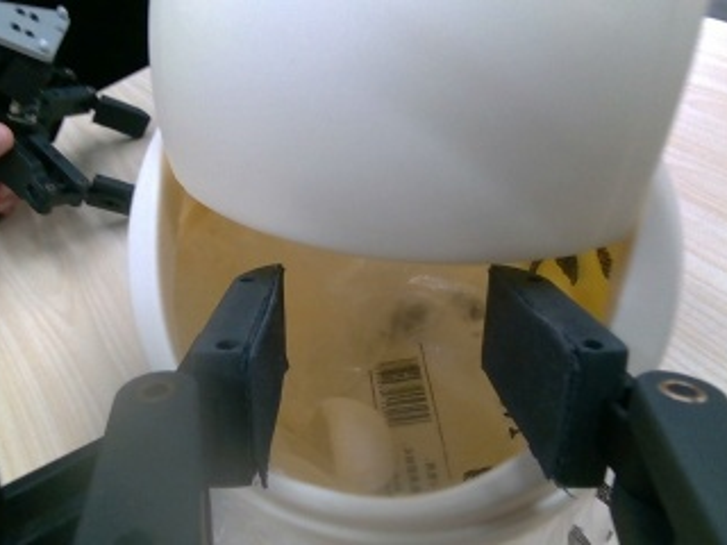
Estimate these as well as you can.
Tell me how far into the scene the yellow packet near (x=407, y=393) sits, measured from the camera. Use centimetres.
24.4 centimeters
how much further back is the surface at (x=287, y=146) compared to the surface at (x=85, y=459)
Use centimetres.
2.1 centimeters
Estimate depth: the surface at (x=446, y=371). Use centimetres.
24.8 centimeters
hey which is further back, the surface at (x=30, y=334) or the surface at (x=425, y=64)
The surface at (x=30, y=334)
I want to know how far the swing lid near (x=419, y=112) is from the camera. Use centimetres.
6.2 centimeters
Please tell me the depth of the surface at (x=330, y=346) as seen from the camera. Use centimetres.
24.7 centimeters
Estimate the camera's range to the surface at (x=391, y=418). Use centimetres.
23.7 centimeters
